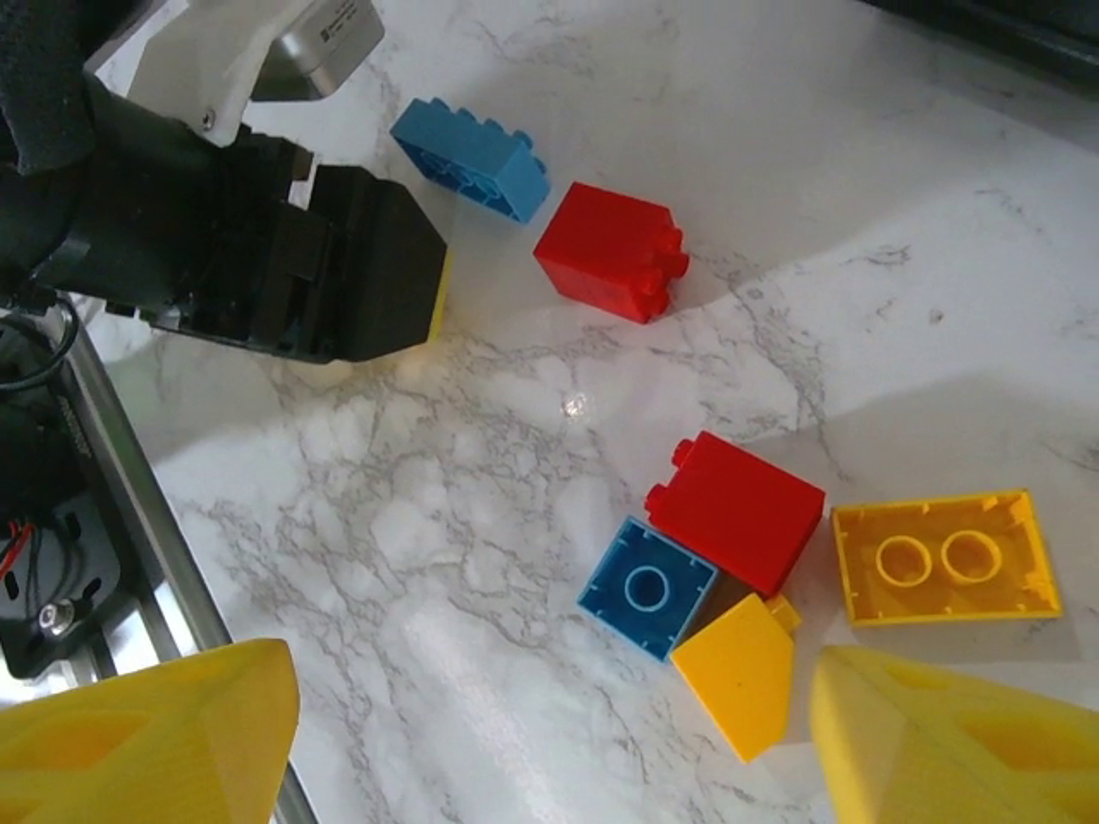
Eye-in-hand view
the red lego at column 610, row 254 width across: 5.2 centimeters
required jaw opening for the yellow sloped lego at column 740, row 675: 2.8 centimeters
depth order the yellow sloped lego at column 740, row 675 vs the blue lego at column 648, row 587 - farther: The blue lego
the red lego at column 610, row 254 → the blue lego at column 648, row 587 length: 10.8 centimeters
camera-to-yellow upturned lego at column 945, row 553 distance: 17.4 centimeters
